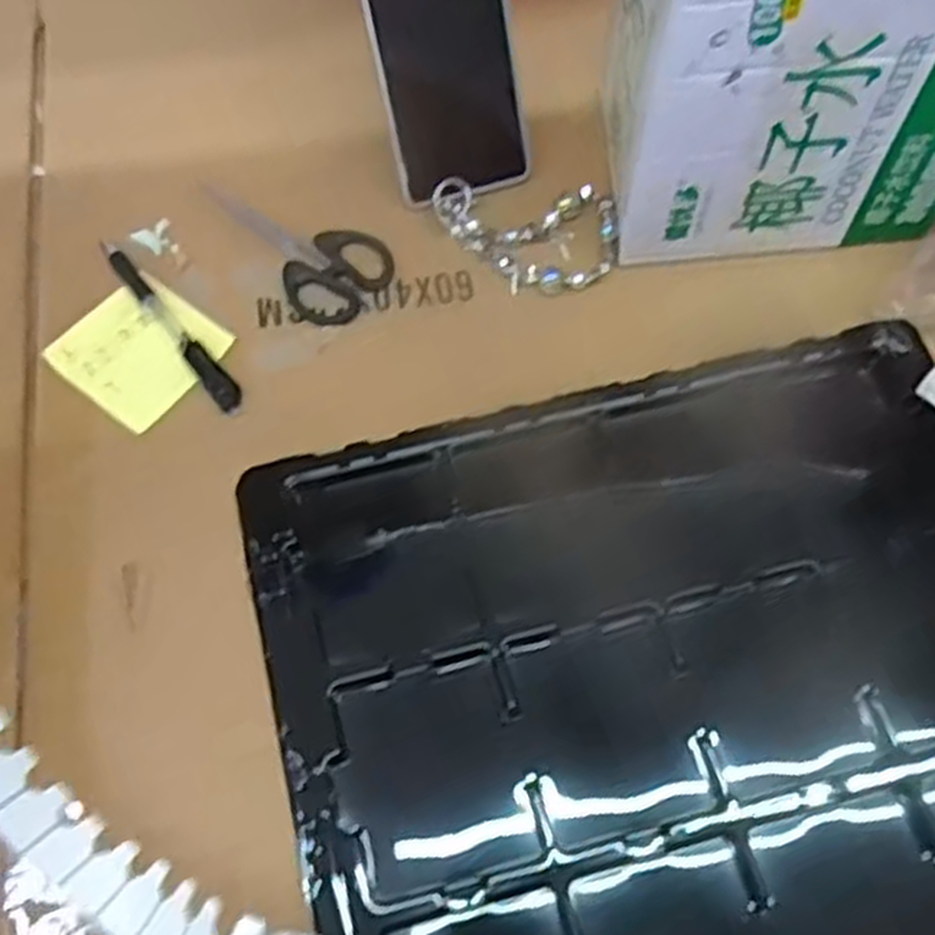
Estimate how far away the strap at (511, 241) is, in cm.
56.9
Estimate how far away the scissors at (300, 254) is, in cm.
57.7
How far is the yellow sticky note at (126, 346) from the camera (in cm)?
54.5
